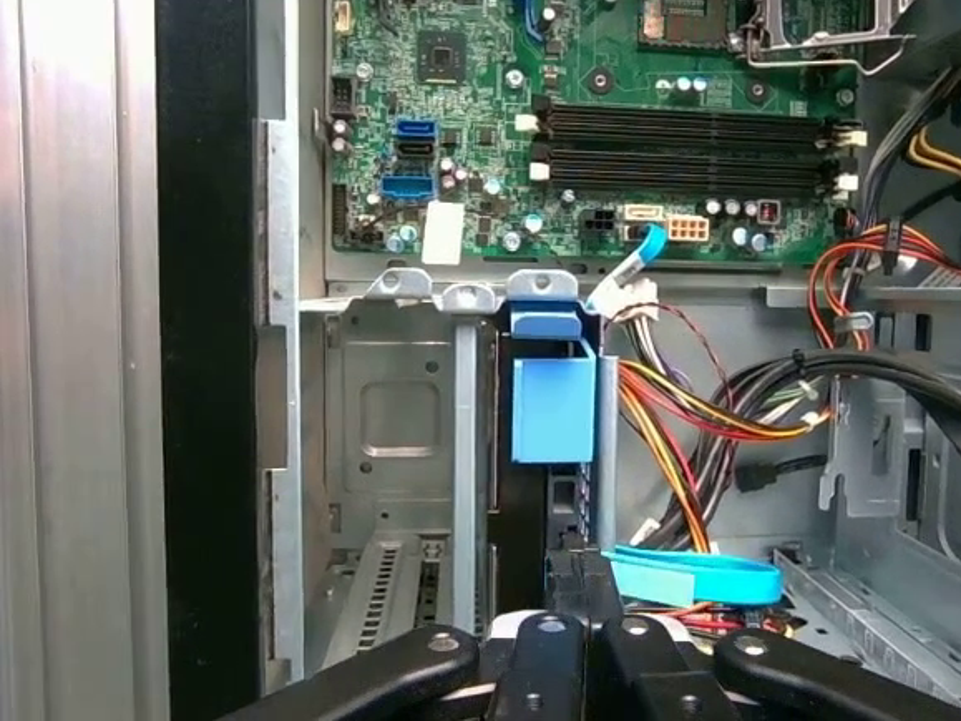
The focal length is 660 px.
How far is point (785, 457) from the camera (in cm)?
33.4
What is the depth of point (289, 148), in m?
0.144
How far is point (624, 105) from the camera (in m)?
0.302
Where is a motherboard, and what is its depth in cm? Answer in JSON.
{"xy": [543, 82], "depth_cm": 29.7}
